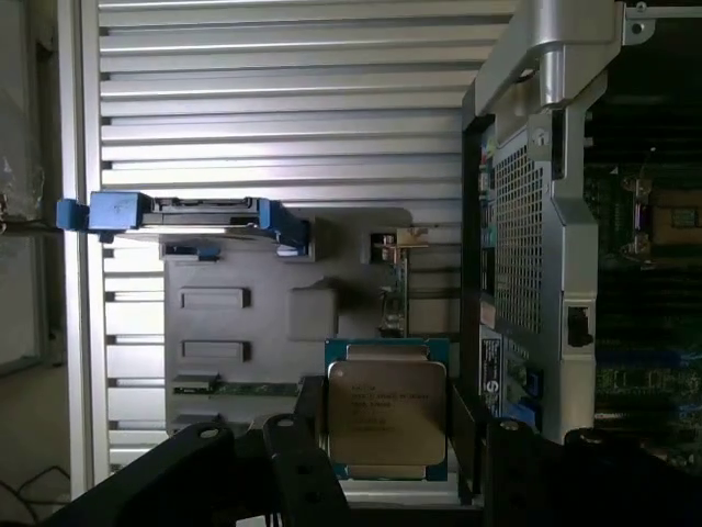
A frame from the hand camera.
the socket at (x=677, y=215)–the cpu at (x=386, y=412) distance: 0.348 m.
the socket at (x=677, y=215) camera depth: 0.353 m.
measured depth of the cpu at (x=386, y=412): 0.137 m.
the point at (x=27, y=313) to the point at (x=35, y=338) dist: 0.071 m.
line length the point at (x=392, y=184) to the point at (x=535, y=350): 0.194 m.
